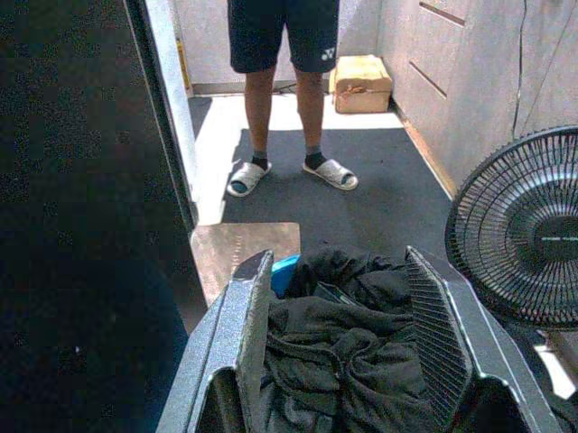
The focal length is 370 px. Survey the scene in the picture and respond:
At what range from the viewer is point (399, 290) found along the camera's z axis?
0.420 m

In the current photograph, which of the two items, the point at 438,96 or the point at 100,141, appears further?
the point at 438,96

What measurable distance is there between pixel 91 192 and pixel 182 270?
0.197 meters

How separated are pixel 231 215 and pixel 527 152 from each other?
89.3 cm

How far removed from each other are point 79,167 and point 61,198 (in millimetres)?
24

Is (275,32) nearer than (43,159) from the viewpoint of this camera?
No

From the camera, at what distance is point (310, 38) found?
3.561 feet

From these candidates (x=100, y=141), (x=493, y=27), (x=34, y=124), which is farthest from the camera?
(x=493, y=27)

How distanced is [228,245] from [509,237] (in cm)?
77.1

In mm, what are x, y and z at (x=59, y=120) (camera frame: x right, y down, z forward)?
(-116, -48, 184)

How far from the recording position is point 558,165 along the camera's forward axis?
0.525m

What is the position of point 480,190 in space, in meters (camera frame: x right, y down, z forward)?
(0.285, -0.039, 0.555)

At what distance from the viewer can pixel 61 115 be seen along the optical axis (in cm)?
18.6

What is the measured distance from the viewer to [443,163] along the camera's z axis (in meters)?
1.332

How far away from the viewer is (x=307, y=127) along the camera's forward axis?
1.334 meters

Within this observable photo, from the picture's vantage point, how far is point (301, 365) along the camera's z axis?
352mm

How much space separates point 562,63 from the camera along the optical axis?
788mm

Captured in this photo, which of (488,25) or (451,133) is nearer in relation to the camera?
(488,25)

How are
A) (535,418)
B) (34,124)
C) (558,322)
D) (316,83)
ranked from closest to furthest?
(535,418) < (34,124) < (558,322) < (316,83)

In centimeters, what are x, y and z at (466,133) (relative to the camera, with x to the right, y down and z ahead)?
(55.6, -26.6, 116.7)

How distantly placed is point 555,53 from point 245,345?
101.1 cm

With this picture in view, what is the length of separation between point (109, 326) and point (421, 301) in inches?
8.13

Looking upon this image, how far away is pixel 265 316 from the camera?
0.313 feet
